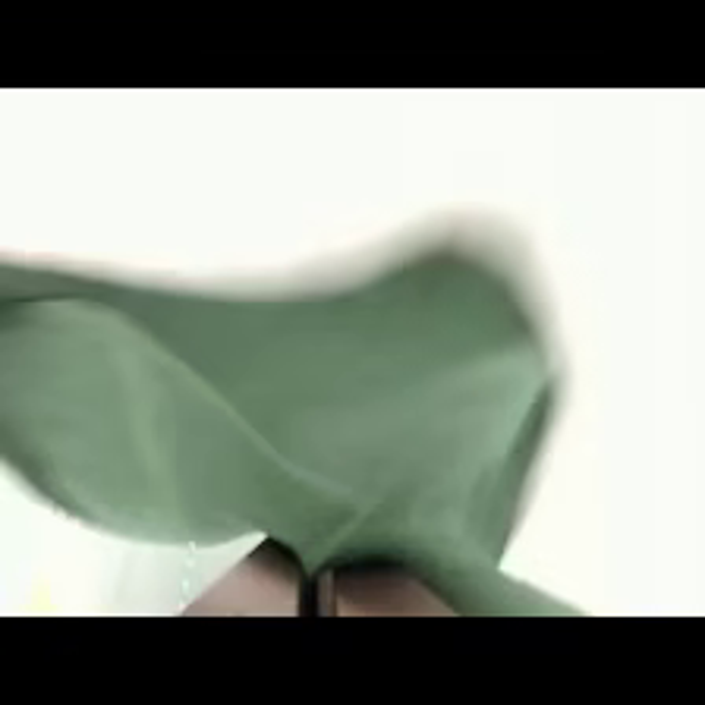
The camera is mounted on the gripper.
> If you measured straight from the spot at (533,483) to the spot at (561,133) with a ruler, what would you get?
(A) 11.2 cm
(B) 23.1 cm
(B)
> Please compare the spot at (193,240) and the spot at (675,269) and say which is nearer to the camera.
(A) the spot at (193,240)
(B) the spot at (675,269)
(B)
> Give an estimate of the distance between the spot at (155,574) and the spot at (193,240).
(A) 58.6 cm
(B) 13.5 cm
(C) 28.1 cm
(C)
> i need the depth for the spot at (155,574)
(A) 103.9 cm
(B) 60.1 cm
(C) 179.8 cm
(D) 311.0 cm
(B)
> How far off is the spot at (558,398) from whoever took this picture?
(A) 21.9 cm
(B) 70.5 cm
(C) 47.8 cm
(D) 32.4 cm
(C)
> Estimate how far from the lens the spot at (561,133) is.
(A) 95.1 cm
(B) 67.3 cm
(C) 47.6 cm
(C)
